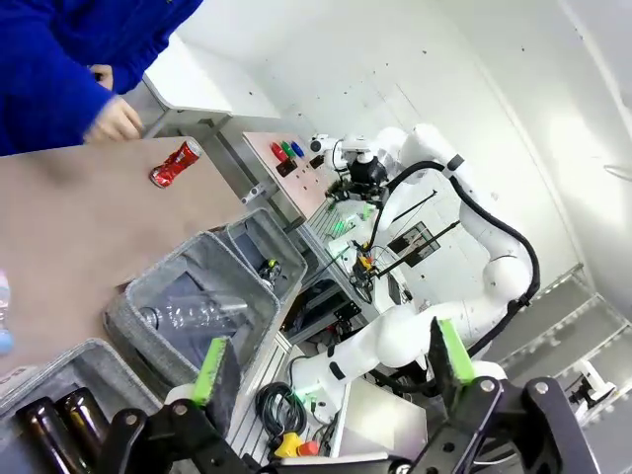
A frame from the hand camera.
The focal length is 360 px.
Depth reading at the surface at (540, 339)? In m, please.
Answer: 2.81
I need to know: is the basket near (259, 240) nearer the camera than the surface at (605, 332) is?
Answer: yes
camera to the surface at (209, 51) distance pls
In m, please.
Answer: 2.23
